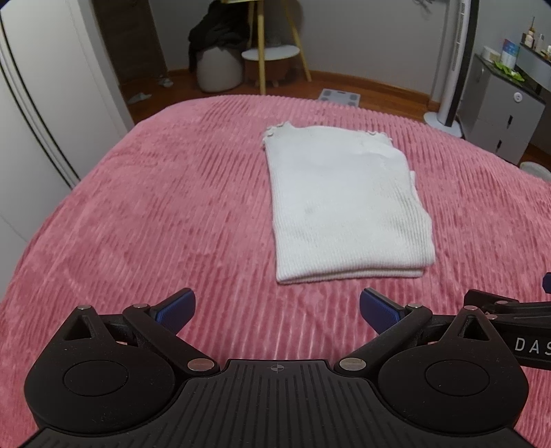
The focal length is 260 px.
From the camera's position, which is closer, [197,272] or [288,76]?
[197,272]

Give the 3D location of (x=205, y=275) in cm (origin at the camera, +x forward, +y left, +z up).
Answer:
(32.8, 9.3, -6.1)

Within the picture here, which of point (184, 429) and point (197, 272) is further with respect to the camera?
point (197, 272)

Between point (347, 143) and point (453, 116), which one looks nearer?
point (347, 143)

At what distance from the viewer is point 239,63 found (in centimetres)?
153.0

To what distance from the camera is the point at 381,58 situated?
1350 millimetres

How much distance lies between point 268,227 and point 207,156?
200 millimetres

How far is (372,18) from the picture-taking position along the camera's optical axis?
3.744 feet

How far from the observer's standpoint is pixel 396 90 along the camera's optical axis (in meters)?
1.47

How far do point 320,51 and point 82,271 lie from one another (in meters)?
1.86

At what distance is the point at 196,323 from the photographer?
289 mm

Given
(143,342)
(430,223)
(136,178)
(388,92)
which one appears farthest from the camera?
(388,92)

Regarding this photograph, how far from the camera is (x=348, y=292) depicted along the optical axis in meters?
0.29

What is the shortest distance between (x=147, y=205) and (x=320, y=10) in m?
1.70

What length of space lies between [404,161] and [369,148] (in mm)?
62

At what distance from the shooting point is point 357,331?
0.878ft

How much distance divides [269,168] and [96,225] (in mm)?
328

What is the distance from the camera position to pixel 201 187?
413mm

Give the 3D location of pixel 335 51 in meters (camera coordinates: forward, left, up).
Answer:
(1.439, -0.411, 1.225)

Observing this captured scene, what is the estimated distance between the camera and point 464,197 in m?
0.35

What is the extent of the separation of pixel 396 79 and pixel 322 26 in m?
0.62

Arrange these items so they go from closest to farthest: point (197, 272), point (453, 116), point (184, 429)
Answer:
point (184, 429)
point (197, 272)
point (453, 116)

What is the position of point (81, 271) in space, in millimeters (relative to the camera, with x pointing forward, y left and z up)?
(336, 323, -70)
